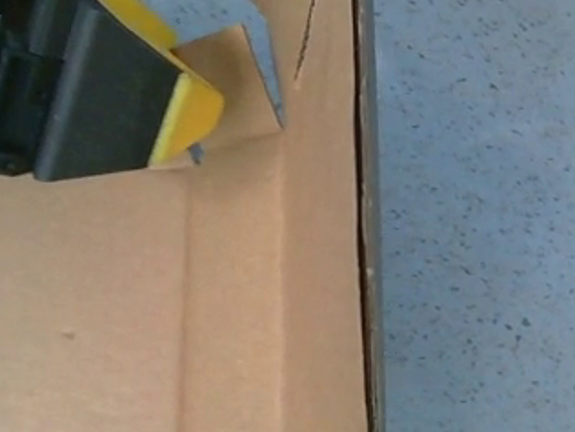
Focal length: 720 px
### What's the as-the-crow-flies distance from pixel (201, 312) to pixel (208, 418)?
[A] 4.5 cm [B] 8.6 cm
A

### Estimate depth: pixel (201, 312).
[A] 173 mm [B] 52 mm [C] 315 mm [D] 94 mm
C

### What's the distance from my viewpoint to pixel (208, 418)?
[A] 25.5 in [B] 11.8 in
B

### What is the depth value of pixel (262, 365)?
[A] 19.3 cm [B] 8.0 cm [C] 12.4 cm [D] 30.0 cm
D

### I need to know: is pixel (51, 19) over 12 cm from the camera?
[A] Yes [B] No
A

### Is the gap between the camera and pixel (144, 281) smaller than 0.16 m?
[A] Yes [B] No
B

